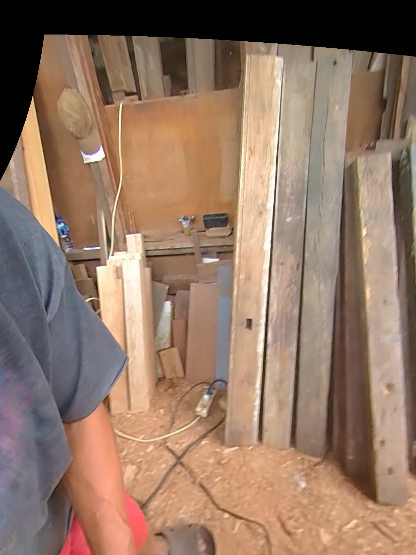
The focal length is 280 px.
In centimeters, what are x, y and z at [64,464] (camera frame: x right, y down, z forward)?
(-17.1, 22.2, 32.7)

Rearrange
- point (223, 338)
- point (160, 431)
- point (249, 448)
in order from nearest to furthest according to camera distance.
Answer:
point (249, 448) < point (160, 431) < point (223, 338)

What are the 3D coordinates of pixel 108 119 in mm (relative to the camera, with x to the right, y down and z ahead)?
(-455, -724, 1264)

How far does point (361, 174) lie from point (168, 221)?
93.6cm

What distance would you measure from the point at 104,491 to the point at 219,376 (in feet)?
3.778

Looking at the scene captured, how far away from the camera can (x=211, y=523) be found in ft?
3.301

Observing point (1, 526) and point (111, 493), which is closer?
point (1, 526)

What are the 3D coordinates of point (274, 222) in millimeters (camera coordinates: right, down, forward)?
(258, -214, 1067)

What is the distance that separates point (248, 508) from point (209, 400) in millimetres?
468

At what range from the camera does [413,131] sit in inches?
44.44

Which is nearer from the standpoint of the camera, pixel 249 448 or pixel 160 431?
pixel 249 448

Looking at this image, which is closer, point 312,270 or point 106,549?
point 106,549

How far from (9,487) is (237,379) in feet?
3.390

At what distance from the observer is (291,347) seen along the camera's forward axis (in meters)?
1.150

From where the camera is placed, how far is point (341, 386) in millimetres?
1068

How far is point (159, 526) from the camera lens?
1010mm

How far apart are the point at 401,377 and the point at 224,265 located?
87.7 centimetres

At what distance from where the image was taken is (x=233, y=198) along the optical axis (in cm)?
144.5

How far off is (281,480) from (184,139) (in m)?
1.510

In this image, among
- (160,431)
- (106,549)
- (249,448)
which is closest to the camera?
(106,549)

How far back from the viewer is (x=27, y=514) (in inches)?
10.24

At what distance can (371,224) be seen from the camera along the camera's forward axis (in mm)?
973

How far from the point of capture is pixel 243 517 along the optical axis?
1.011m
